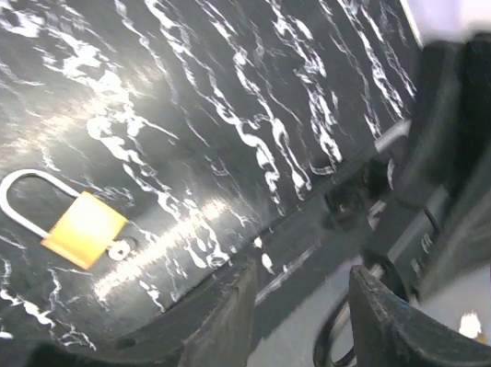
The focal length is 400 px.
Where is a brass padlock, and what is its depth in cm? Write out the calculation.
Location: (89, 225)
Endpoints: (40, 236), (72, 188)
Span in pixels = √((72 − 40)² + (236 − 188)²) = 58 px
Real span ≈ 5.7 cm
Distance from the camera = focal length × real span / span in pixels = 400 × 5.7 / 58 = 39.3 cm
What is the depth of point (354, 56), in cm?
61.5
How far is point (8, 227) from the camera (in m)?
0.379
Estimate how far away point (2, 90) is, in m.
0.373
